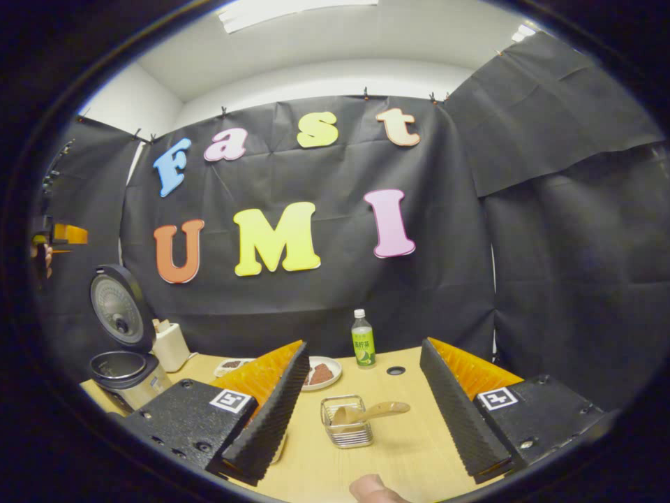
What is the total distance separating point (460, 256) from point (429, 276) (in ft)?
0.530

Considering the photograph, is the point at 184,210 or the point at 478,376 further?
the point at 184,210

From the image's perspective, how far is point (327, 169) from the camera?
2.877ft

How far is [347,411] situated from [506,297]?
795 millimetres

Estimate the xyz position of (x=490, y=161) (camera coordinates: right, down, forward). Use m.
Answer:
(0.620, -0.428, 0.682)

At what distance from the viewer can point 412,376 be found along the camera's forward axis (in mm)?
477

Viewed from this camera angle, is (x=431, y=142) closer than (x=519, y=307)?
No

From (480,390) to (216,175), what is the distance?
110.8 centimetres

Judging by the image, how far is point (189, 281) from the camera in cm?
80.4

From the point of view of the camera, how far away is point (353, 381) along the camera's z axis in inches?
19.80

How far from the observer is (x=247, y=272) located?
2.710ft

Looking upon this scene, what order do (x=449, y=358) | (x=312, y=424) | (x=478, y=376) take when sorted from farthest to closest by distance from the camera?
(x=312, y=424), (x=449, y=358), (x=478, y=376)

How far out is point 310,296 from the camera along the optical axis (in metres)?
0.812

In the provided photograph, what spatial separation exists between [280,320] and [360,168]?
75.3cm

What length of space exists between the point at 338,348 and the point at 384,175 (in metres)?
0.800

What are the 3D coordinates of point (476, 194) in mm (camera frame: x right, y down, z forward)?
(598, -283, 793)

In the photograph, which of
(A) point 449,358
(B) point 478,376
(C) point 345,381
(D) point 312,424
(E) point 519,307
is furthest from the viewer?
(E) point 519,307

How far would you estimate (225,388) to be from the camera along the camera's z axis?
76 mm

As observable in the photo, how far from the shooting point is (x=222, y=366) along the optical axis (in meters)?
0.600

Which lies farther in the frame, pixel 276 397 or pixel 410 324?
pixel 410 324

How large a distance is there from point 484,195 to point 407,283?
0.536 m

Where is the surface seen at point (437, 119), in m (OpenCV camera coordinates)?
(0.488, -0.747, 0.843)

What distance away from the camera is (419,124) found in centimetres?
87.3
